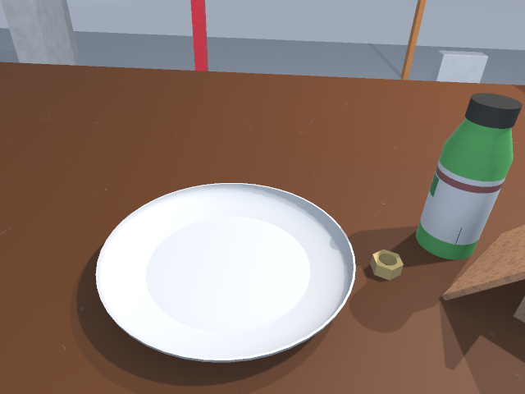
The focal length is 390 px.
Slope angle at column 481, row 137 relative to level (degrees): 69°
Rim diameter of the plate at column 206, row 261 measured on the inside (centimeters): 17.4 cm
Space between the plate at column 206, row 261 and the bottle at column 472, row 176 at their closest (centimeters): 6.5 cm
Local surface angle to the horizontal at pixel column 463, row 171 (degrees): 90°
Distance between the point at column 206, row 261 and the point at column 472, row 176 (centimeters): 19.4 cm
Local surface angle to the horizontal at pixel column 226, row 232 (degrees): 0°
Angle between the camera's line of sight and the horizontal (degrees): 33°
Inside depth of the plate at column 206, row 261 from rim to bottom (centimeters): 1.6 cm
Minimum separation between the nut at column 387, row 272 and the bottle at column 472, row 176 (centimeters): 3.4 cm
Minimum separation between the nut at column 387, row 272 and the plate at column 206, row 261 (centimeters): 1.8 cm
